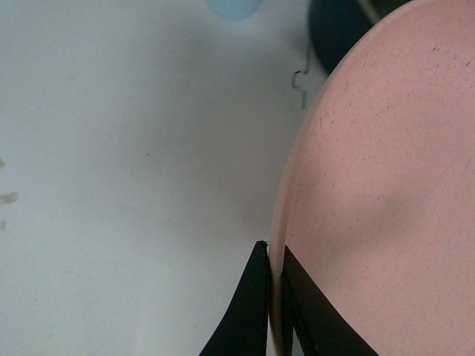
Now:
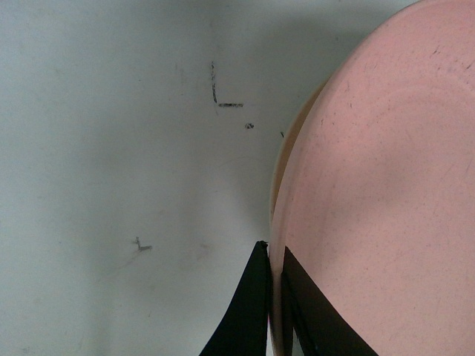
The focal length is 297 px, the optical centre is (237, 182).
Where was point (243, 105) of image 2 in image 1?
hidden
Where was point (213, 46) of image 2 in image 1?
hidden
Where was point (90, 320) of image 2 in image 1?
hidden
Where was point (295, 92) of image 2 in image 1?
hidden
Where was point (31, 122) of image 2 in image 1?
hidden
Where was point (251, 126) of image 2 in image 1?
hidden
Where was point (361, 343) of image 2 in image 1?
on the gripper
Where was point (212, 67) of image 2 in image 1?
hidden
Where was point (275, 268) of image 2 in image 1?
on the gripper
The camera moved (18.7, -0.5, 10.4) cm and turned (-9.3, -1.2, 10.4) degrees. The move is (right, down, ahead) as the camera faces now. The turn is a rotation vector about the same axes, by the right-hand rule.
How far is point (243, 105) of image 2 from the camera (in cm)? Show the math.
In image 1: hidden, so can't triangulate
Estimated depth ≈ 19.5 cm
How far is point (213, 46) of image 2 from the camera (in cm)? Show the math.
In image 1: hidden, so can't triangulate
Estimated depth ≈ 19.3 cm
